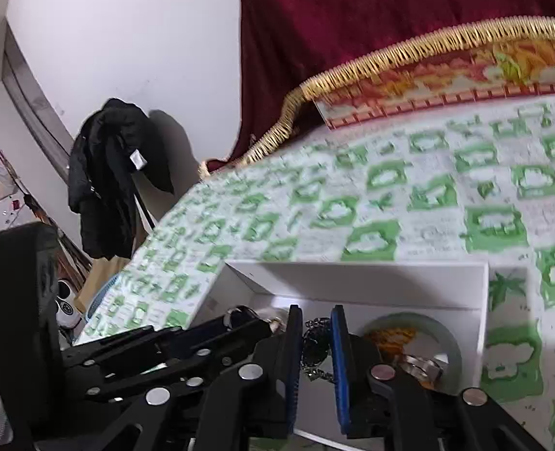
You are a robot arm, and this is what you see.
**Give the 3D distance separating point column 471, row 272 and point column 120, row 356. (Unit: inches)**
About 7.9 inches

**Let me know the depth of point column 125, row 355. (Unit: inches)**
About 6.0 inches

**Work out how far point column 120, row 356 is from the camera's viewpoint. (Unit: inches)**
About 5.9 inches

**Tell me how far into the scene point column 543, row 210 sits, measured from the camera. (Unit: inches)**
About 5.8 inches

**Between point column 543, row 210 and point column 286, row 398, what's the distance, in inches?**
About 8.2 inches

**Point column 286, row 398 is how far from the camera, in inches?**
About 2.9 inches

